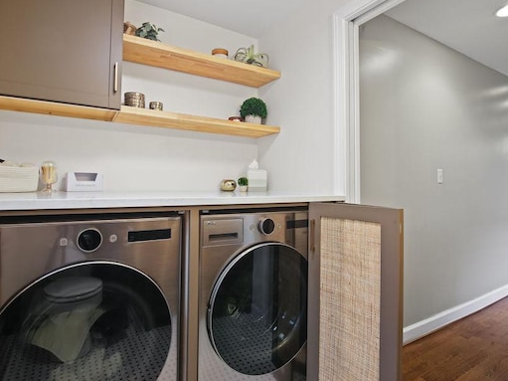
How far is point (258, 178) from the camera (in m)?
1.962
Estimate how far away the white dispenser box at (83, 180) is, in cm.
156.9
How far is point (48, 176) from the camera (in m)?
1.483
